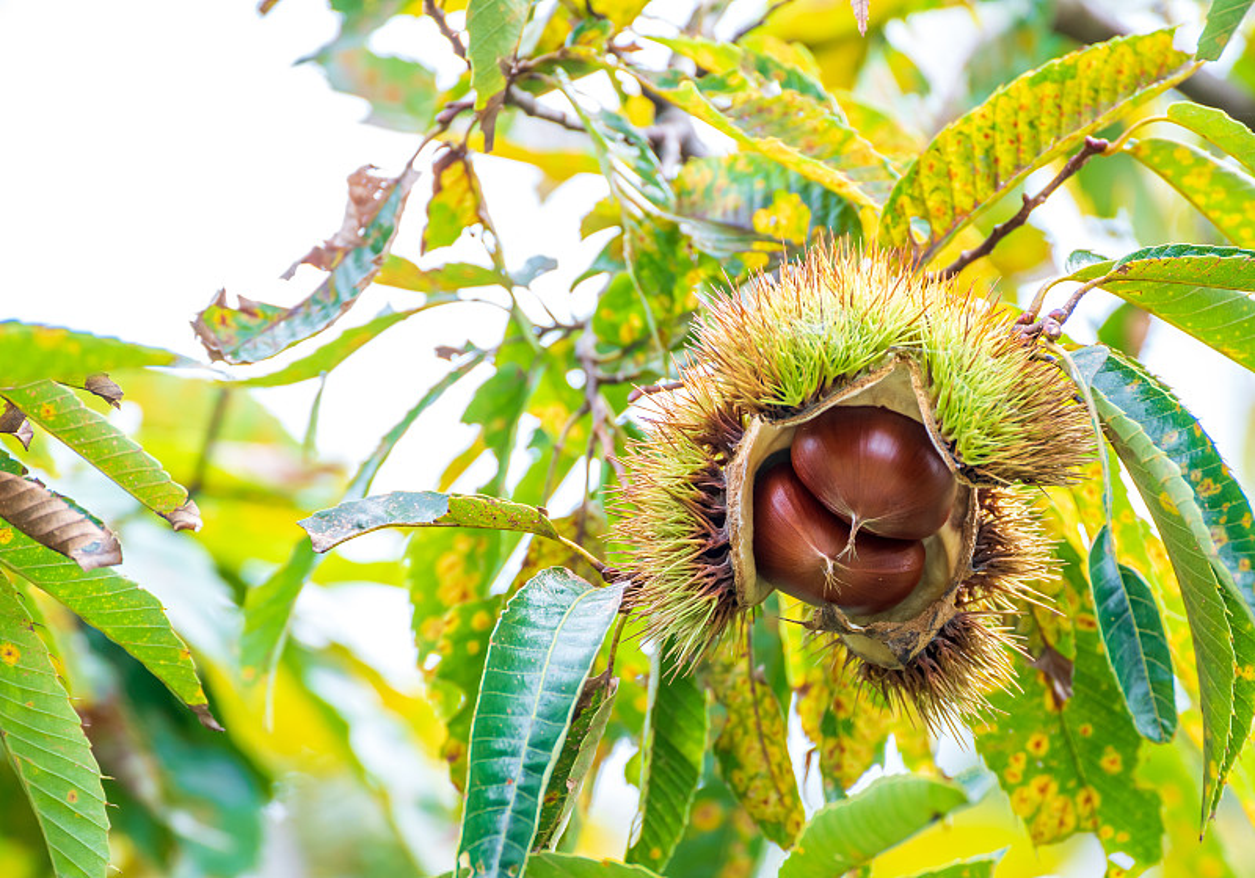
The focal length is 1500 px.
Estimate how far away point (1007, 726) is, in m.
0.327
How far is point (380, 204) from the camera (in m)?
0.338
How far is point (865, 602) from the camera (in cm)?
28.3
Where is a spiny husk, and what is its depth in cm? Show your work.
Location: (807, 369)
Edges: (623, 491), (1080, 406)
Apparent span = √((1080 - 623)² + (491 - 406)²) = 465 px
Real span ≈ 8.7 cm
Depth = focal length × real span / apparent span = 1500 × 8.7 / 465 = 28.1 cm
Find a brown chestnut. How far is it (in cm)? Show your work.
Location: (824, 552)
Edges: (755, 508), (905, 596)
Apparent span = √((905 - 755)² + (596 - 508)²) = 174 px
Real span ≈ 3.3 cm
Depth = focal length × real span / apparent span = 1500 × 3.3 / 174 = 28.4 cm
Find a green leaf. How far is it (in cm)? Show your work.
Location: (1177, 524)
Edges: (1117, 355), (1221, 784)
Apparent span = √((1221 - 1117)² + (784 - 355)²) = 441 px
Real span ≈ 7.4 cm
Depth = focal length × real span / apparent span = 1500 × 7.4 / 441 = 25.2 cm
